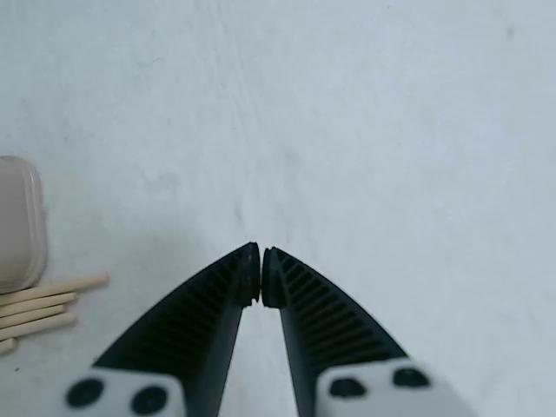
<question>the camera and point <287, 377> less than 16 inches apart? Yes or no?</question>
<answer>Yes.</answer>
<question>closer one? point <14, 248> / point <23, 81>
Reply in plain English.</question>
<answer>Point <14, 248> is closer.</answer>
<question>Compute the depth of point <210, 306> in camera coordinates. A rough figure will do. Reply in plain English.</question>
<answer>4 inches from the camera.</answer>
<question>Guess how far point <55, 362> is from the lens. A rough figure will do. Reply in plain English.</question>
<answer>That's 8 inches.</answer>
<question>Estimate the camera's range to point <526, 195>. A rough figure will do. Reply in plain English.</question>
<answer>The depth is 8 inches.</answer>
<question>Where along the depth axis is point <135, 335>, counting from the camera? A rough figure will do. Reply in plain English.</question>
<answer>Approximately 4 inches.</answer>
